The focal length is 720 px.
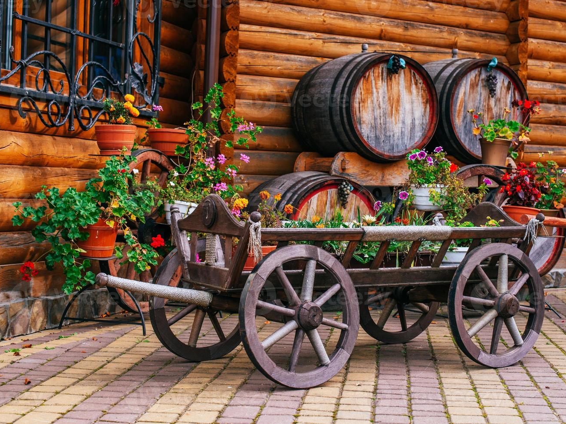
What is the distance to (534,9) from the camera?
760 cm

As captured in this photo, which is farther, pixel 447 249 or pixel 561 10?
pixel 561 10

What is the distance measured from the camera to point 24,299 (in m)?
4.64

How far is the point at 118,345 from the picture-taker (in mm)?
4393

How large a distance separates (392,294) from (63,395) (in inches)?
82.2

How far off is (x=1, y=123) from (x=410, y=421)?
10.0 feet

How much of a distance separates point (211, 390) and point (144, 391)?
31 centimetres

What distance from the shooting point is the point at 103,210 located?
4672 millimetres

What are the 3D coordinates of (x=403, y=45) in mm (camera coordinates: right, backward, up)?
(1182, -7051, 1635)

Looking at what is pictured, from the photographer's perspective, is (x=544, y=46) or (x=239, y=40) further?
(x=544, y=46)

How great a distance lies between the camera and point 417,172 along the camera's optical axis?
5.76 metres

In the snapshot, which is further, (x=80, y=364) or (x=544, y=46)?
(x=544, y=46)

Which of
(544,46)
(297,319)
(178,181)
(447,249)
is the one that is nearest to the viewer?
(297,319)

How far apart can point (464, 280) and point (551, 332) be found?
1607 mm

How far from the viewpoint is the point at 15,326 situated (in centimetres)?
452

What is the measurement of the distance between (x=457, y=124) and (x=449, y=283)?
2.72m

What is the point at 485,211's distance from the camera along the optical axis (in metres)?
4.54

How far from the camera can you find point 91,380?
3553 millimetres

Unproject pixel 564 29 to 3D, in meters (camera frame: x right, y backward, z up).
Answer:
(3.07, -7.82, 1.99)

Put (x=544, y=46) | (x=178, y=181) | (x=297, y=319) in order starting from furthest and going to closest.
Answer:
(x=544, y=46)
(x=178, y=181)
(x=297, y=319)

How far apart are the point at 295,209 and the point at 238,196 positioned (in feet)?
1.47

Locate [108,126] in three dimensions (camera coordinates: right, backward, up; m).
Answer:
(-1.20, -4.94, 0.59)

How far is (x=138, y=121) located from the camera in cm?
564
